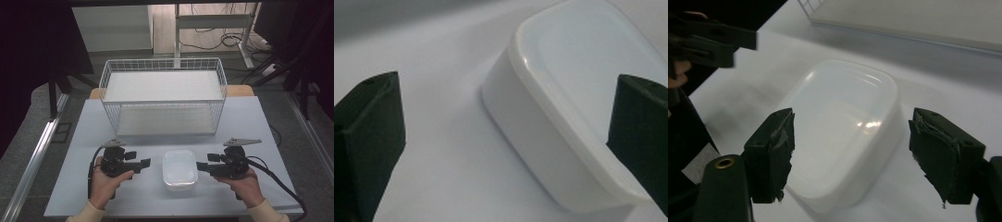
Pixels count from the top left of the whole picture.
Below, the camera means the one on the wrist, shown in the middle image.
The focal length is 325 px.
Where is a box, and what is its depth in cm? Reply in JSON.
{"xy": [576, 98], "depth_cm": 17.5}
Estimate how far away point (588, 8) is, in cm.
21.6
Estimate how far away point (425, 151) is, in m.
0.196
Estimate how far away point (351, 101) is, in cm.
8.5
